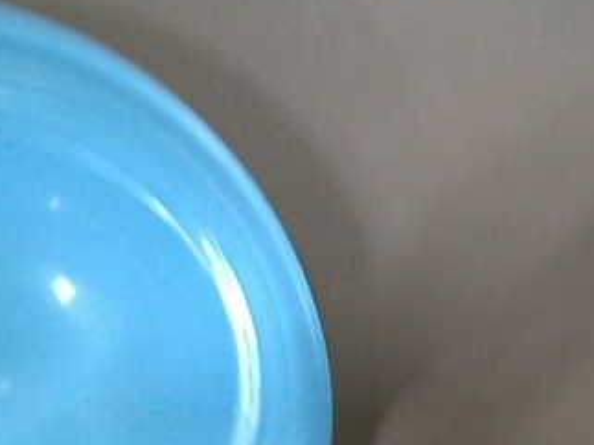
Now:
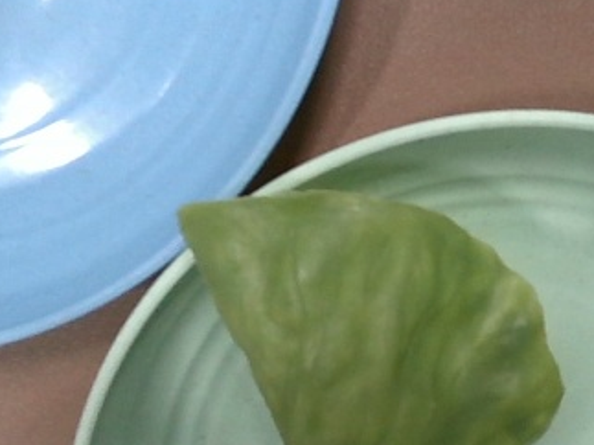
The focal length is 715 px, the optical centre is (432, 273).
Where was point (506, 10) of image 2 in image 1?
out of view
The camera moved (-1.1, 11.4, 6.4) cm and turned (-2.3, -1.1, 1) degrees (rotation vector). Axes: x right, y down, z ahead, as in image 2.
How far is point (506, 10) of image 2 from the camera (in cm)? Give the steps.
Match in image 1: out of view, so can't triangulate
Depth ≈ 15.7 cm
